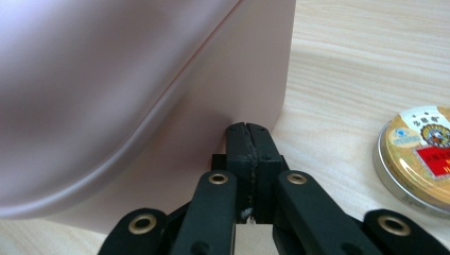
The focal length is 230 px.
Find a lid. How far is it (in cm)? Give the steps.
Position in the image: (411, 153)
Edges: (411, 108), (411, 205)
Apparent size = 205 − 108 = 97 px
Real size ≈ 6.3 cm
Distance from the camera = focal length × real size ÷ apparent size = 230 × 6.3 ÷ 97 = 14.9 cm
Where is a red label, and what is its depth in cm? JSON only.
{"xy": [435, 156], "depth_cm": 13.7}
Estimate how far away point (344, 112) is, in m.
0.191
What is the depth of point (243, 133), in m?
0.095
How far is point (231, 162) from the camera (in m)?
0.078
